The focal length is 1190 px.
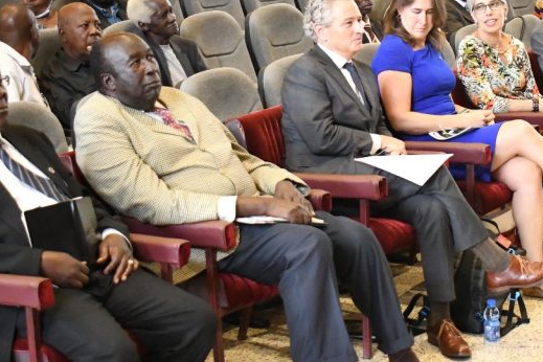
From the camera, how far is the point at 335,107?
162 inches

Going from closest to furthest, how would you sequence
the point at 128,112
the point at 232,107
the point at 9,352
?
1. the point at 9,352
2. the point at 128,112
3. the point at 232,107

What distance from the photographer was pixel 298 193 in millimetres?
3657

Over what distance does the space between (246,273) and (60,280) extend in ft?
2.06

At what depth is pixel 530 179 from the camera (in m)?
4.46

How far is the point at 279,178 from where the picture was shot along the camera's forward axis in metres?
3.74

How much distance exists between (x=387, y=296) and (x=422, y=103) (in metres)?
1.31

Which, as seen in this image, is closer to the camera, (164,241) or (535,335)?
(164,241)

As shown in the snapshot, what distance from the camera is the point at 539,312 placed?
14.0 feet

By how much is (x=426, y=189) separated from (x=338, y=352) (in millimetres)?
961

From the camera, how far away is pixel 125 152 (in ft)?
11.3

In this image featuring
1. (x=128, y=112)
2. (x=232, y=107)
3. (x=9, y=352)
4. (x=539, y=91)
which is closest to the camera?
(x=9, y=352)

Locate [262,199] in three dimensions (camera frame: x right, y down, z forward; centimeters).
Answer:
(-3, 5, 348)

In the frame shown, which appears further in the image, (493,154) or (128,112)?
(493,154)

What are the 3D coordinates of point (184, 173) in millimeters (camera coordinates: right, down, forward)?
(-254, -23, 3535)

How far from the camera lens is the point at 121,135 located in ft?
11.3

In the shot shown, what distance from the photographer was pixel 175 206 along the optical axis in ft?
11.1

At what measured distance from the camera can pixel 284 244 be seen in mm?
3361

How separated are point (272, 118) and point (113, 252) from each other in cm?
112

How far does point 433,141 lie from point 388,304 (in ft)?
3.71

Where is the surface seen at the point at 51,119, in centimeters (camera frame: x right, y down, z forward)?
(-69, -19, 384)

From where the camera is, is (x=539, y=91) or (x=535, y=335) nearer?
(x=535, y=335)

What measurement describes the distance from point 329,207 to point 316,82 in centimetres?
53
